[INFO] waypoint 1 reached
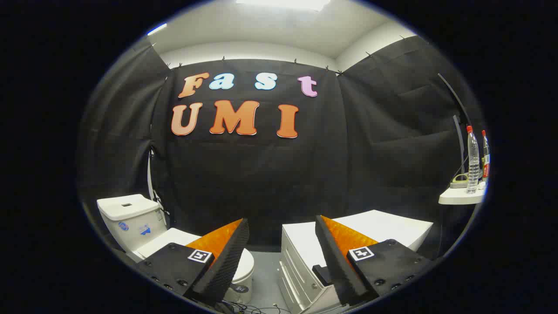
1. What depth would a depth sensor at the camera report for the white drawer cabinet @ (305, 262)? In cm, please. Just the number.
25.3
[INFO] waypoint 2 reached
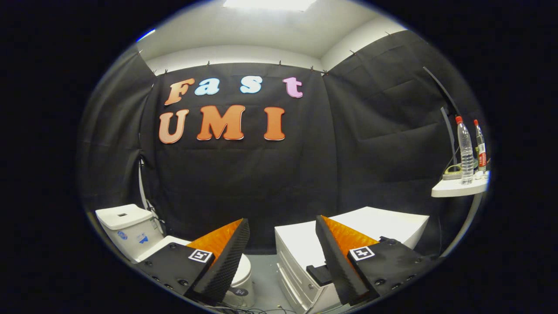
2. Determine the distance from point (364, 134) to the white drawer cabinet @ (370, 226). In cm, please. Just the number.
85.1
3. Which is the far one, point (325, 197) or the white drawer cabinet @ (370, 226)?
point (325, 197)
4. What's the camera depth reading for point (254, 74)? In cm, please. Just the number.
111.8
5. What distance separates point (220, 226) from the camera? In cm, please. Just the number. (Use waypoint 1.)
105.6
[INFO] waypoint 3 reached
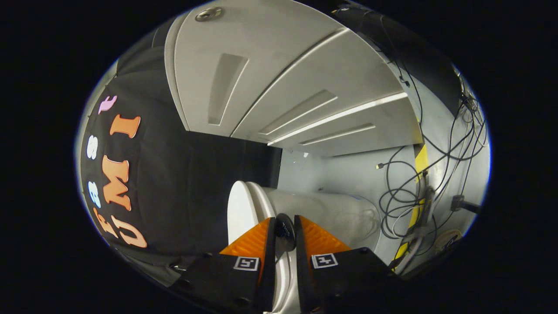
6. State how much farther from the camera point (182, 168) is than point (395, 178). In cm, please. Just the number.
42.4
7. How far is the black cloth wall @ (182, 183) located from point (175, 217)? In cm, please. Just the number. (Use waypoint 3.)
27.3
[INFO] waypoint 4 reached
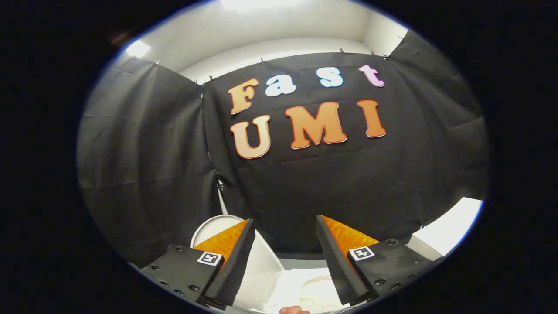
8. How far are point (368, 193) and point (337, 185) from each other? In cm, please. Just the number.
25.3
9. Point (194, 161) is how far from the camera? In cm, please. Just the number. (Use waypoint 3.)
69.8
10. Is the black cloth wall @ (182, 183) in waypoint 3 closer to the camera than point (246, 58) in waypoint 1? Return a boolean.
True
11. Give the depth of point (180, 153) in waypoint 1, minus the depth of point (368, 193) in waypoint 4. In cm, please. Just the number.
13.8
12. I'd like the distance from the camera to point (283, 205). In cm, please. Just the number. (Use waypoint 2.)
111.1
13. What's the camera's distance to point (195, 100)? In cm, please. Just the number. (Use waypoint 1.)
99.1
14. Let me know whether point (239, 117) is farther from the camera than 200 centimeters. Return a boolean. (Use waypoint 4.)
False
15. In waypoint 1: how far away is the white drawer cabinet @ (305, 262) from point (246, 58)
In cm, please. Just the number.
192.7
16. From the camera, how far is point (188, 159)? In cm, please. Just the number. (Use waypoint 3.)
67.6
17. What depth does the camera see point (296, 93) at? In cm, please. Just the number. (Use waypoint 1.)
114.0
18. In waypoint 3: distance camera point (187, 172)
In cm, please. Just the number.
68.1
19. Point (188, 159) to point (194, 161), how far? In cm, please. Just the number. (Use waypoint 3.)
3.8
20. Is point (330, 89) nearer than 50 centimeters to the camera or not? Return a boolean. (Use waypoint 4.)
False
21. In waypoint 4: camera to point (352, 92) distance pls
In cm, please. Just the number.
85.6
